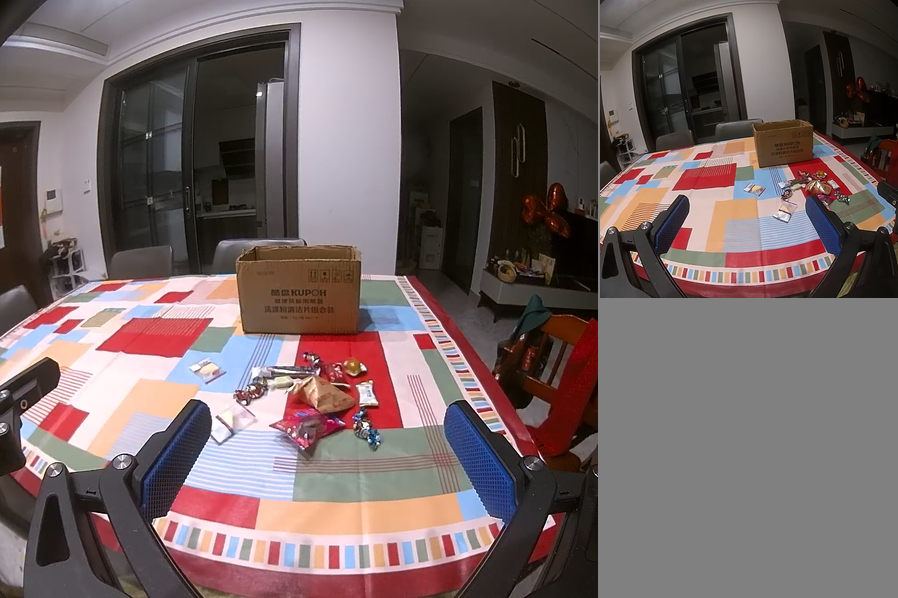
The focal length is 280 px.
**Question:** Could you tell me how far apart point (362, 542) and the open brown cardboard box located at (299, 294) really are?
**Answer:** approximately 0.419 metres

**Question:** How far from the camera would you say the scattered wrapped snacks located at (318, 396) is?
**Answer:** approximately 0.341 metres

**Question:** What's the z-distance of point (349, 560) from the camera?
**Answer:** approximately 0.166 metres

